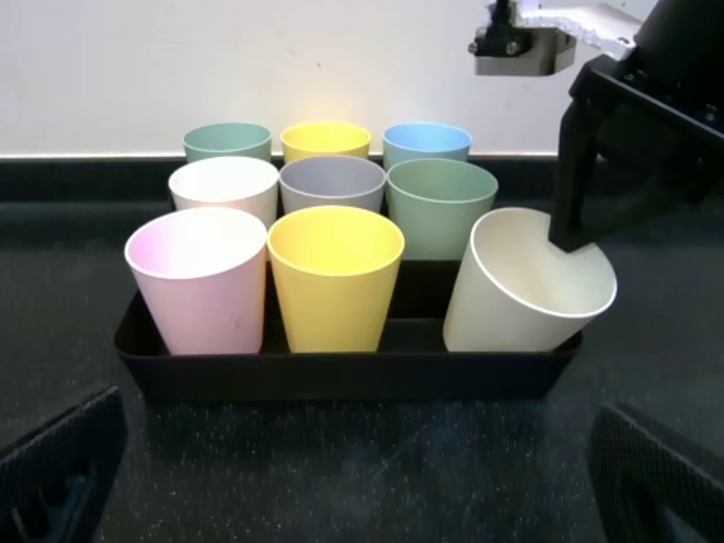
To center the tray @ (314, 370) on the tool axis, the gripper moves 1 inch to the left and 4 inches down.
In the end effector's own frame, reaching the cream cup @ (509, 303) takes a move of 3 inches to the right, 2 inches down and 6 inches forward.
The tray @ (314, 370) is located 7 inches from the end effector's fingertips.
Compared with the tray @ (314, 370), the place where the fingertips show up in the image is lower.
